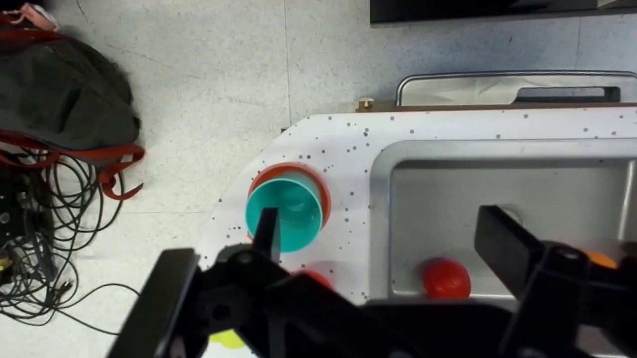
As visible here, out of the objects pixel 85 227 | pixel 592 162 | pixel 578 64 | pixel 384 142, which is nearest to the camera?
pixel 384 142

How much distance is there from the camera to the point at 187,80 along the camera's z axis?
0.85 meters

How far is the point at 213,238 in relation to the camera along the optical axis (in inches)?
12.27

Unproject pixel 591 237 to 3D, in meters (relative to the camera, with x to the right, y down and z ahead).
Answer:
(0.252, 0.054, 0.336)

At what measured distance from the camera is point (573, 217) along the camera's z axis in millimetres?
336

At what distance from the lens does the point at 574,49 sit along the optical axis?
74.4cm

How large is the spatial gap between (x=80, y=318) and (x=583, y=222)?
1.19 meters

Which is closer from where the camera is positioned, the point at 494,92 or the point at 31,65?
the point at 494,92

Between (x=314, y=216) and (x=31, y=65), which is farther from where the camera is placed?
(x=31, y=65)

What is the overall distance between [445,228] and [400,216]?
0.146 ft

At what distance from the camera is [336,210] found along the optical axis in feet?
0.95

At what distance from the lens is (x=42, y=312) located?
3.369ft

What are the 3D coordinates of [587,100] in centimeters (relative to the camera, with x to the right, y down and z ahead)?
(26.8, -7.9, 36.4)

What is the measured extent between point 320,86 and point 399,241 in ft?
1.77

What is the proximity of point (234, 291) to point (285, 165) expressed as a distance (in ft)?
0.51

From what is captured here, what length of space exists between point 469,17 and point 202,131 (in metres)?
0.64

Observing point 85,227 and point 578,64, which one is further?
point 85,227

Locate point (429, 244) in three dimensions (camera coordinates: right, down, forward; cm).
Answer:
(10.9, 6.5, 35.8)

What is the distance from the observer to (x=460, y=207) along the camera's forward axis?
1.138ft

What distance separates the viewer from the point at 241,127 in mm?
864

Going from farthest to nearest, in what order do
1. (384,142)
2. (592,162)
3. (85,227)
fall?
1. (85,227)
2. (592,162)
3. (384,142)

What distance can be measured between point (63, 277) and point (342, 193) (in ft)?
3.43

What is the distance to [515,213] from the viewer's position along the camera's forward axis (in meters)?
0.34
